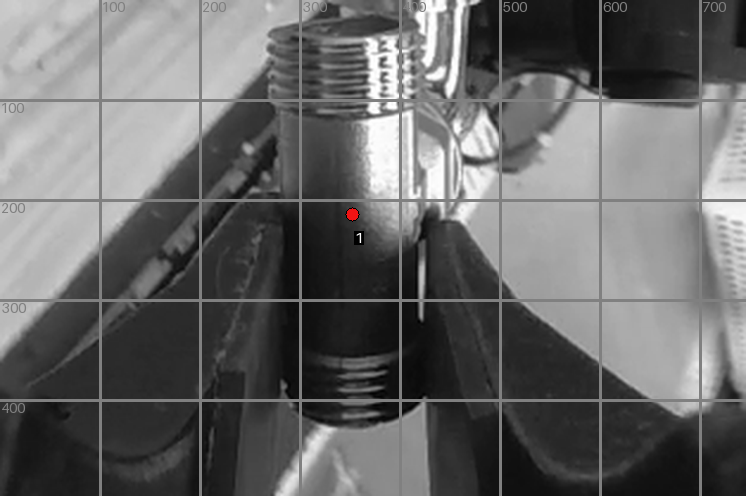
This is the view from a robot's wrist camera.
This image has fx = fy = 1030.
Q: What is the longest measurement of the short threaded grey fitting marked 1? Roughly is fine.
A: It's 5 cm long.
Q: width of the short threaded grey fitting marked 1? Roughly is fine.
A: Looks like 2 cm.
